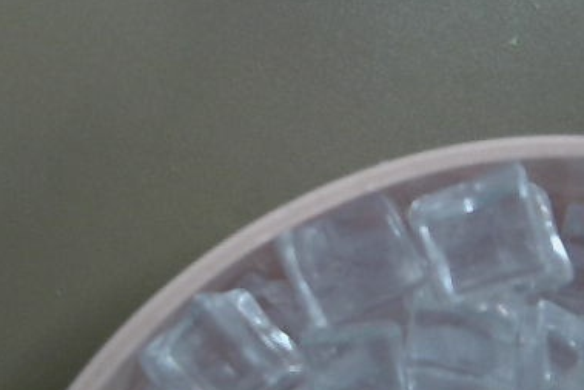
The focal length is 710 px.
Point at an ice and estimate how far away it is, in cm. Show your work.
Position in the image: (486, 228)
Opposite edges: (430, 263), (551, 219)
Apparent size = √((551 - 430)² + (263 - 219)²) = 129 px
Actual size ≈ 3.1 cm
Distance = focal length · actual size / apparent size = 710 · 3.1 / 129 = 17.1 cm
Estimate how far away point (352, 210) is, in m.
0.166
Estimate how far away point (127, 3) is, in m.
0.208
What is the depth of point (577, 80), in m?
0.223
